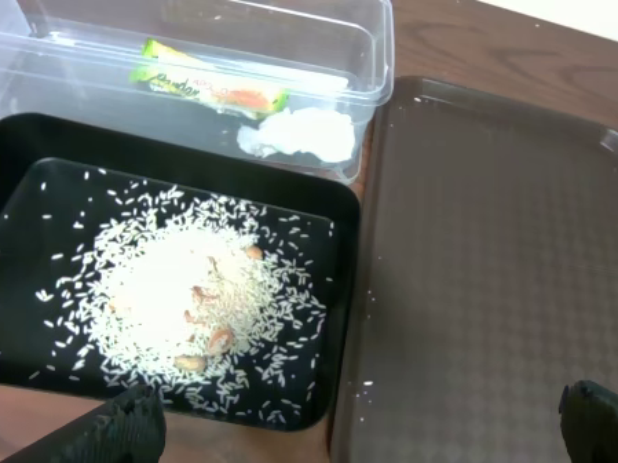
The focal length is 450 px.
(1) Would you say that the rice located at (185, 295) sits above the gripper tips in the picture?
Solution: Yes.
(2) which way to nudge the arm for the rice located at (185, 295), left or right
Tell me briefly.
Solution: Pretty sure it's left.
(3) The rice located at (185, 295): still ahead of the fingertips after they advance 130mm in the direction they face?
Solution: Yes
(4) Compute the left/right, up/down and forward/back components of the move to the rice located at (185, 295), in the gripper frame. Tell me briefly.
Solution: Go 126mm left, 100mm down and 204mm forward.
